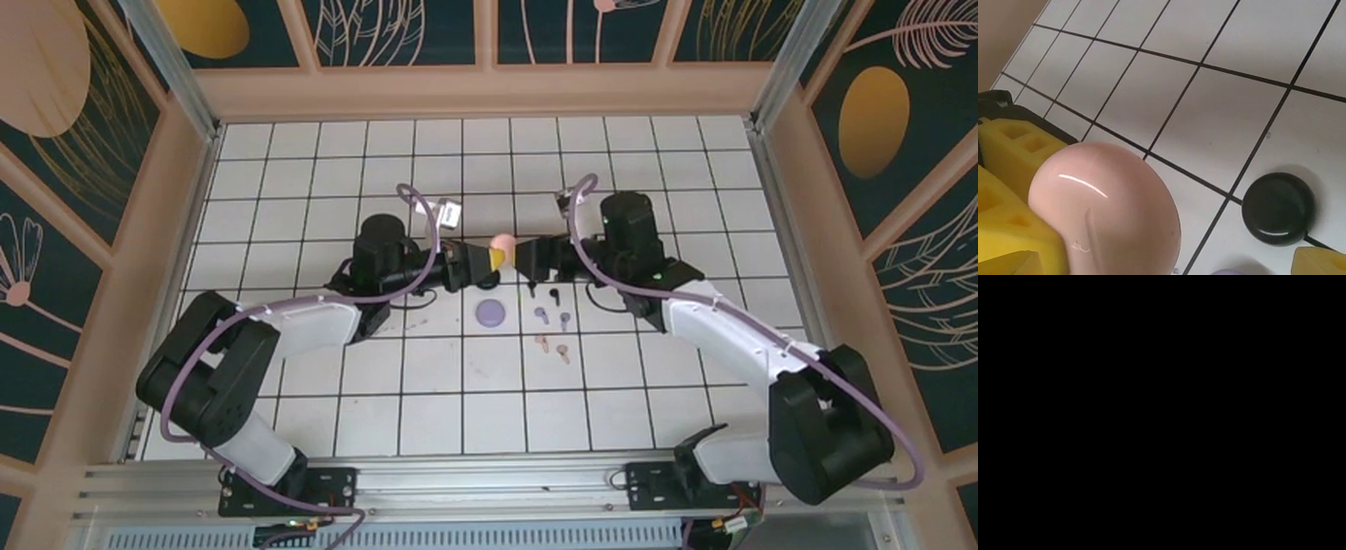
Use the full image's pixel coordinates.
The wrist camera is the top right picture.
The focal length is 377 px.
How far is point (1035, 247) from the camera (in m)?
0.103
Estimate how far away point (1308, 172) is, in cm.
26.0
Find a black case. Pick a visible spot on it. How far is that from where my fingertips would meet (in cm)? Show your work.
Where the fingertips would meet: pixel (1166, 269), depth ≈ 9.3 cm
Black case: pixel (1279, 207), depth ≈ 24.2 cm
Ahead = object depth - fingertip depth = 24.2 - 9.3 = 14.9 cm
Right of the fingertips ≈ 7.7 cm
Down from the fingertips ≈ 1.5 cm
Total distance = sqrt(ahead^2 + right^2 + down^2) = sqrt(14.9^2 + 7.7^2 + 1.5^2) = 16.8 cm
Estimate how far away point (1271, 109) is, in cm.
30.0
